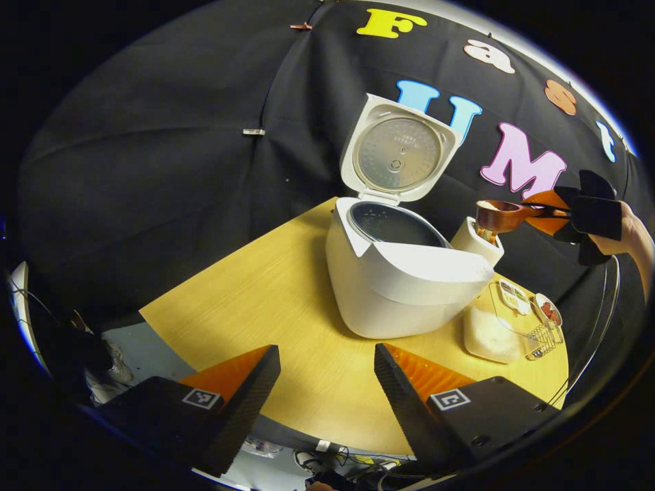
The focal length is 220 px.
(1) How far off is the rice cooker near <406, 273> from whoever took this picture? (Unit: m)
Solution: Looks like 0.222 m.
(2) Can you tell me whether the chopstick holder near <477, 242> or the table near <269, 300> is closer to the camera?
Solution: The table, I think.
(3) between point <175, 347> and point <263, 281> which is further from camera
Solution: Point <263, 281>.
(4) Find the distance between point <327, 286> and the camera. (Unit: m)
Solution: 0.424 m.
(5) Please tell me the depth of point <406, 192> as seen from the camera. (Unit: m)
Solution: Roughly 0.478 m from the viewpoint.
